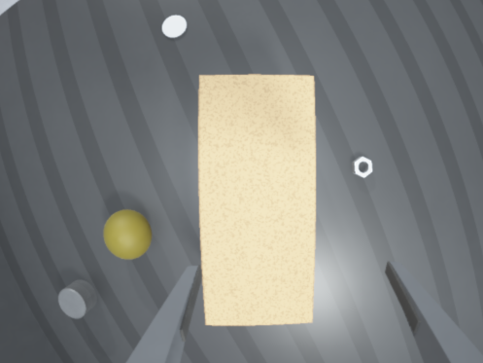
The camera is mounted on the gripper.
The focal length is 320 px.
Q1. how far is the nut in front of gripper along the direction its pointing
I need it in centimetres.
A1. 17.2

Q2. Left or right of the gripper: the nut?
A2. right

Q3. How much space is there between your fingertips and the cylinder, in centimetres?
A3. 24.3

